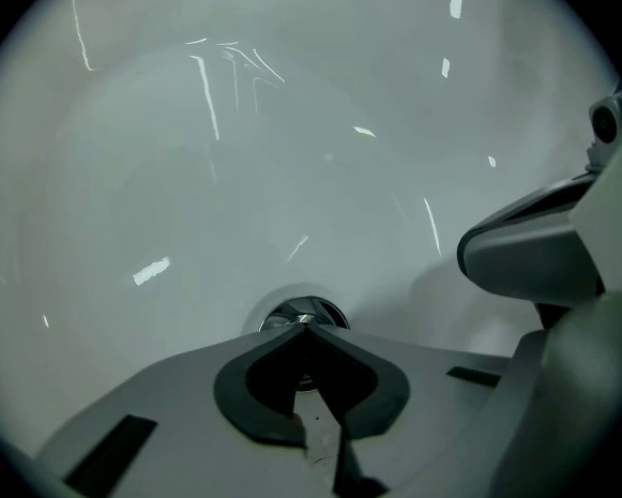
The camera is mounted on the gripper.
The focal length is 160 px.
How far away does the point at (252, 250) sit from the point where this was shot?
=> 0.110 m
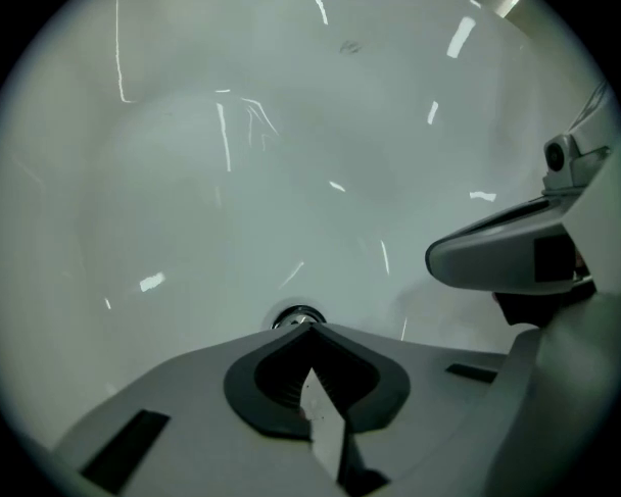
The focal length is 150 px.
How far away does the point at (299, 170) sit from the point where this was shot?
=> 0.227 m
